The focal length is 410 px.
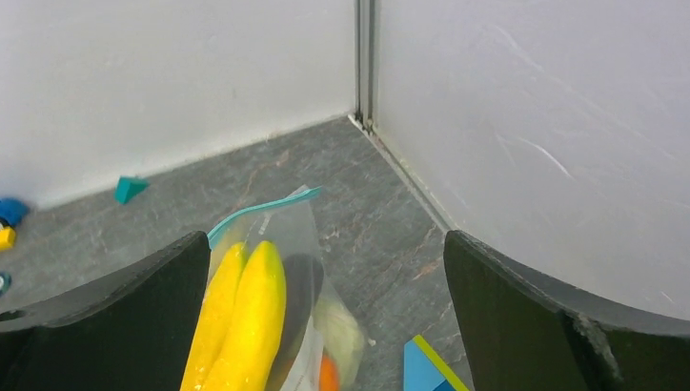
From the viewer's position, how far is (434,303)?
468 millimetres

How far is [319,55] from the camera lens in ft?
2.100

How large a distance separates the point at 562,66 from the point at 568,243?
0.163 metres

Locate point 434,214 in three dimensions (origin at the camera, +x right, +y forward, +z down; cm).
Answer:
(11.8, 55.4, 2.5)

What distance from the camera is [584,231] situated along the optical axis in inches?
14.62

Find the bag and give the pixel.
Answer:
[305, 248]

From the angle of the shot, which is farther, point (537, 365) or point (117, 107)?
point (117, 107)

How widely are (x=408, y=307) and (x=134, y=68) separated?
18.34 inches

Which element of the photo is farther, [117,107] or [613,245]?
[117,107]

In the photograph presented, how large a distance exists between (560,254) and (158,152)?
56.3cm

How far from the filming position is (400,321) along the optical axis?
455mm

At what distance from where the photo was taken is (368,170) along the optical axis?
2.016ft

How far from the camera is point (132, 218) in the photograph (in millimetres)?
565

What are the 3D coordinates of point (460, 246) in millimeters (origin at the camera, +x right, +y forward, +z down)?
(37, 134, 16)

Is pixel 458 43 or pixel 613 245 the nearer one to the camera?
pixel 613 245

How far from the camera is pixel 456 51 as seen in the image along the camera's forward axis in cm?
46.2

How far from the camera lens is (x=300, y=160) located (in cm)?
63.4

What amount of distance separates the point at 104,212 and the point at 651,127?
630 millimetres
